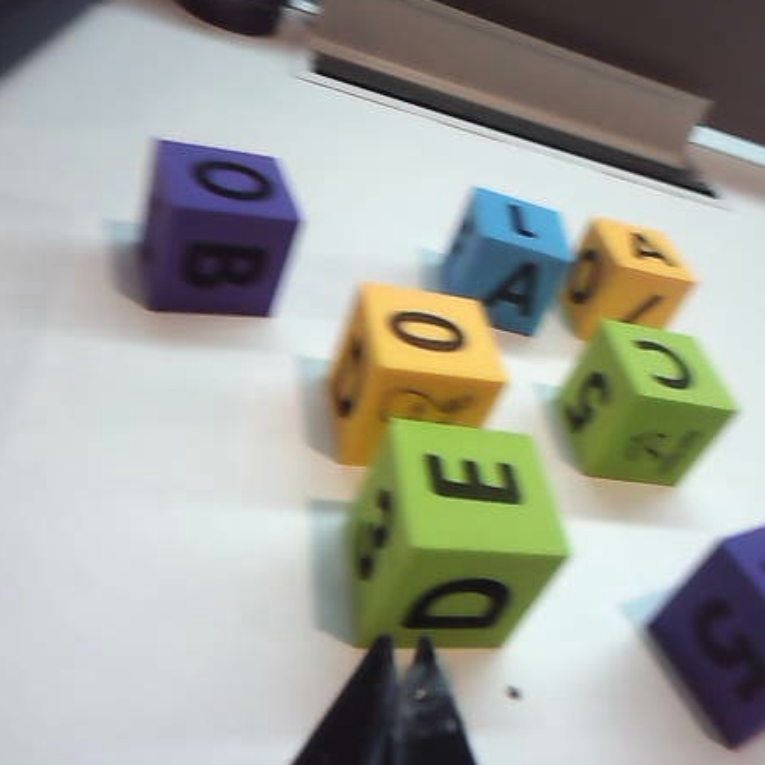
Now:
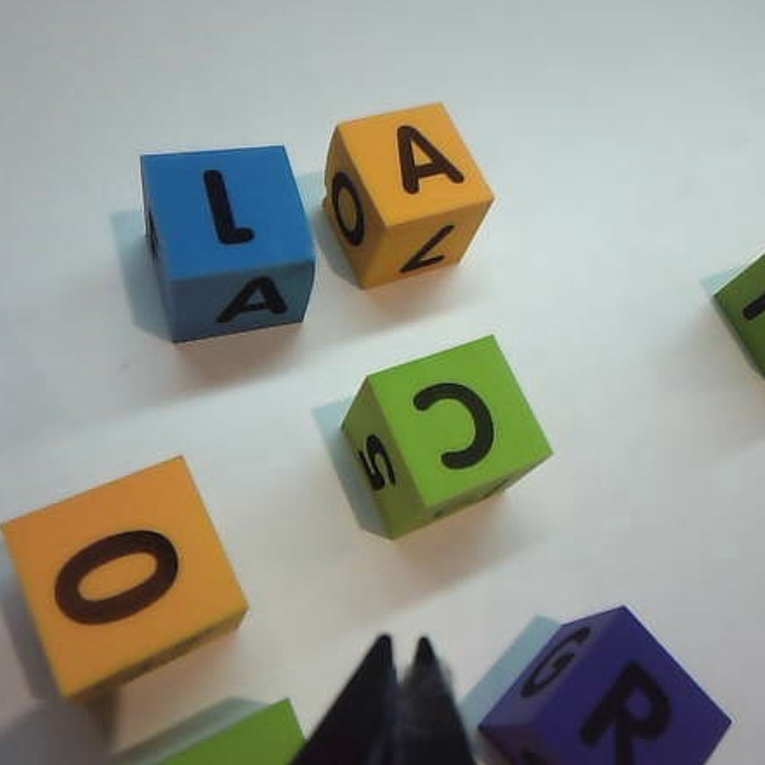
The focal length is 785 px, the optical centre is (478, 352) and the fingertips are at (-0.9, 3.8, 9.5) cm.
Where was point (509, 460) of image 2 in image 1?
[703, 397]
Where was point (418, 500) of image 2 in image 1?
[635, 392]
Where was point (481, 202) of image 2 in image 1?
[686, 280]
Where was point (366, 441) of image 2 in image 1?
[580, 388]
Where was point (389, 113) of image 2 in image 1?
[626, 225]
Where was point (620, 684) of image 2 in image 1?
out of view
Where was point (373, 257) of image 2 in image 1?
[597, 306]
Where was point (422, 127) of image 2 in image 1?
[647, 237]
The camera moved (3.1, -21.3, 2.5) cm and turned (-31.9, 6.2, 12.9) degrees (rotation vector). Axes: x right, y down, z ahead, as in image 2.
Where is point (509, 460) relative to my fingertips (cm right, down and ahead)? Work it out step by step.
Same point in image 1: (703, 397)
Lens distortion: small
Corrected for the turn = (703, 397) rotated by (31.9, -6.2, -12.9) degrees = (590, -120)
Disparity in y = -120 - 460 = -580 px
Pixels from centre = -120 - 352 = -472 px
Depth = (focal length × move down - pixels from centre × move ahead) / disparity = (785 × (-21.3) - (-472) × 2.5) / (-580) = (-16720.5 - (-1180)) / (-580) = -15540.5 / (-580) = 26.8 cm
Right of the camera = (x - centre x) × depth / focal length = (509 - 478) × 26.8 / 785 = 1.1 cm
Down from the camera = (y - centre y) × depth / focal length = (460 - 352) × 26.8 / 785 = 3.7 cm
Offset = (right, down, depth) - fingertips = (1.1, 3.7, 26.8) - (-0.9, 3.8, 9.5) = (2.0, -0.1, 17.3) cm
If I closed now, would that point be between the fingertips? no
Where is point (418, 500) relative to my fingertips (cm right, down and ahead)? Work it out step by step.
Same point in image 1: (635, 392)
Lens distortion: small
Corrected for the turn = (635, 392) rotated by (31.9, -6.2, -12.9) degrees = (514, -110)
Disparity in y = -110 - 500 = -610 px
Pixels from centre = -110 - 352 = -462 px
Depth = (focal length × move down - pixels from centre × move ahead) / disparity = (785 × (-21.3) - (-462) × 2.5) / (-610) = (-16720.5 - (-1155)) / (-610) = -15565.5 / (-610) = 25.5 cm
Right of the camera = (x - centre x) × depth / focal length = (418 - 478) × 25.5 / 785 = -1.9 cm
Down from the camera = (y - centre y) × depth / focal length = (500 - 352) × 25.5 / 785 = 4.8 cm
Offset = (right, down, depth) - fingertips = (-1.9, 4.8, 25.5) - (-0.9, 3.8, 9.5) = (-1.0, 1.0, 16.0) cm
If I closed now, would that point be between the fingertips? no
